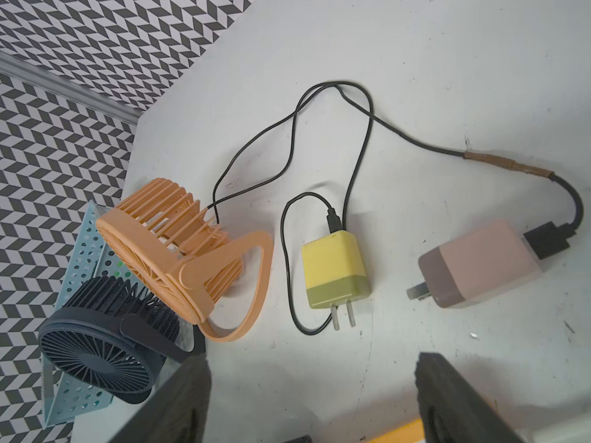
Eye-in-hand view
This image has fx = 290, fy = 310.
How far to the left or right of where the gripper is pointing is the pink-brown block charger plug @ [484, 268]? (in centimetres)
Right by 8.4 cm
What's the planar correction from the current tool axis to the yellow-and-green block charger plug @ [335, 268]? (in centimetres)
Right by 2.6 cm, down by 4.1 cm
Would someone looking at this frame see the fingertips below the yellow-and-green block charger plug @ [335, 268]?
Yes
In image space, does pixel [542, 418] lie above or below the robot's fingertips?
Below
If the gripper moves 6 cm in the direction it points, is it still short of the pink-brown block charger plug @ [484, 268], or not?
No
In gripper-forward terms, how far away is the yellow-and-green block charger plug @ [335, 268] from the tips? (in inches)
3.7 in
